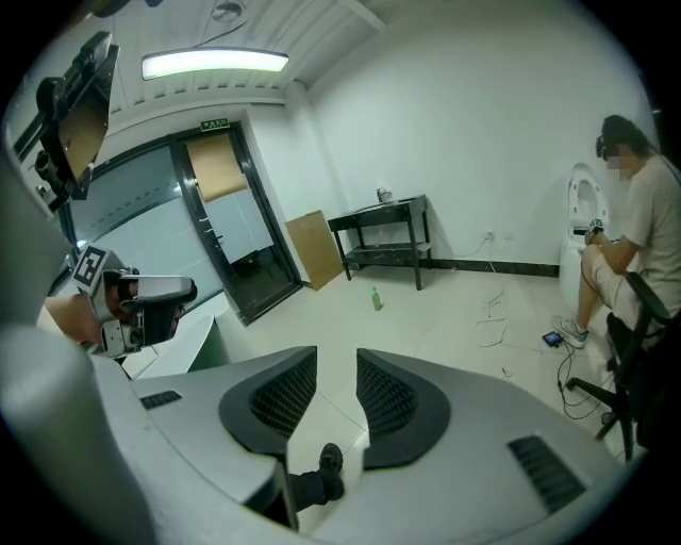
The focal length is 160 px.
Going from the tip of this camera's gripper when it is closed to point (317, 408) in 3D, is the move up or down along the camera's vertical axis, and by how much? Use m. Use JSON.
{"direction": "down", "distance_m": 0.752}

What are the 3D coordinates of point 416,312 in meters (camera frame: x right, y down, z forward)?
(0.656, 0.345, 1.233)

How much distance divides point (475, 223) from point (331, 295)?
171.8cm

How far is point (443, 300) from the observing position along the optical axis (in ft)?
4.022

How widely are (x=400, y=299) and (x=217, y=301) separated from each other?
1.795 meters

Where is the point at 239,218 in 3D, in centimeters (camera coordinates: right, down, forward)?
(-120.7, -64.7, 176.0)

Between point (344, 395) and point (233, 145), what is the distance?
282.6 centimetres

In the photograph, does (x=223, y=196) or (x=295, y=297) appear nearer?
(x=223, y=196)

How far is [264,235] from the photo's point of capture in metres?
2.008

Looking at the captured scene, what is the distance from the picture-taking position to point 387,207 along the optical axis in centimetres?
124.8

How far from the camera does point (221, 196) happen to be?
1.567 meters

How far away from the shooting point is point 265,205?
193.6 cm

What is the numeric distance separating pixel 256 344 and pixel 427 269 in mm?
2058

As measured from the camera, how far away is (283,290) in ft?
7.361

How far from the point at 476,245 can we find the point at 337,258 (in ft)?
5.762

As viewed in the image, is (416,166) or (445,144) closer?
(445,144)

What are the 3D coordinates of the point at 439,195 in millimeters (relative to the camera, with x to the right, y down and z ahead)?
(977, -722, 1297)

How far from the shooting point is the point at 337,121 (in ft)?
4.931

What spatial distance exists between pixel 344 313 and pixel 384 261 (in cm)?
65.8

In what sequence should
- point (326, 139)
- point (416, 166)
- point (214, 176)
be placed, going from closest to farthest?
point (416, 166)
point (214, 176)
point (326, 139)

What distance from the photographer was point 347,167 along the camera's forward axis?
5.884 ft

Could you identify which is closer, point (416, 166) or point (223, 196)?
point (416, 166)

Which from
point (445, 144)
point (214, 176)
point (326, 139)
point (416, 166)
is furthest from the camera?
point (326, 139)

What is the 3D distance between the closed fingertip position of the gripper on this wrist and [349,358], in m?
1.110

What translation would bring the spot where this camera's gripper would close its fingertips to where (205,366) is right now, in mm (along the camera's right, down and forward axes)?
(-591, 383, 436)

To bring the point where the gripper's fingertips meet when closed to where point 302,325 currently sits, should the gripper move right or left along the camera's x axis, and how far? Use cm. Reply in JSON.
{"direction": "left", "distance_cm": 34.9}

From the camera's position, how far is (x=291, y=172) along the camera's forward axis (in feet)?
5.956
